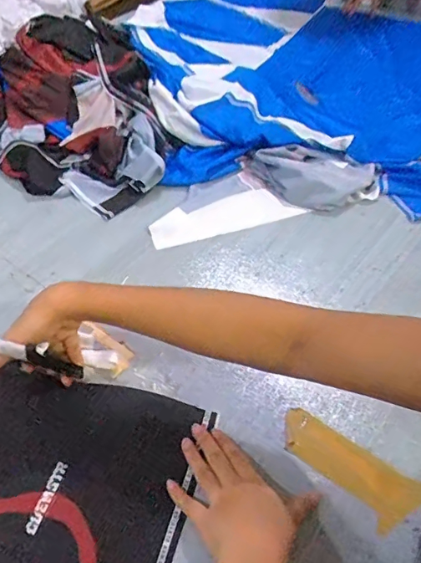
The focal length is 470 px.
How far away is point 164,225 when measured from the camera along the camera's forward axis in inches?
27.82

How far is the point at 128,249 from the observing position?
2.214 ft

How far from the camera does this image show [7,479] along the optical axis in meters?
0.455

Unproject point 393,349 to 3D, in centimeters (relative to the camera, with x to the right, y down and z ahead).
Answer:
(13.2, 4.9, 33.7)

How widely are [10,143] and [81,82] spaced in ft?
0.655

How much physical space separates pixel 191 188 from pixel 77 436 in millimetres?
440

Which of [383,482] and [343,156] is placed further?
[343,156]

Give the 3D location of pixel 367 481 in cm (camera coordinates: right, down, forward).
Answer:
(15.0, 19.1, 44.3)

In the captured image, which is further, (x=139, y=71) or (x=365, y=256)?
(x=139, y=71)

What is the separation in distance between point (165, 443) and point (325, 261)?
0.327 metres

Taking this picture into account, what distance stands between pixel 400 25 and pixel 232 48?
1.289ft

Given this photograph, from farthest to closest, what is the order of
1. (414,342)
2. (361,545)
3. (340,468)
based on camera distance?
(340,468)
(361,545)
(414,342)

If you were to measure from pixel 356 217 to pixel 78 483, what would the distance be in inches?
20.66

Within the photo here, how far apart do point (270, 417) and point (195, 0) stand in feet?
4.616

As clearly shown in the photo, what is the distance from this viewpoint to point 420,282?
626 mm

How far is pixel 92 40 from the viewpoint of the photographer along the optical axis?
0.955m

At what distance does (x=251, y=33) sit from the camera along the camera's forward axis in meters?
1.301

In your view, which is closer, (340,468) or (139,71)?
(340,468)

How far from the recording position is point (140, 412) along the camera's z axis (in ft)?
1.607

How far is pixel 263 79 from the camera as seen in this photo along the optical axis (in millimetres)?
849

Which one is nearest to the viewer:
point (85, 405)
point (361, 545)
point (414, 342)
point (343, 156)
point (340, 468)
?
point (414, 342)

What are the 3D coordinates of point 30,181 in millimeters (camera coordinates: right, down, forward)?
(-298, -166, 771)

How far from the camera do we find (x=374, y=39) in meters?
1.143
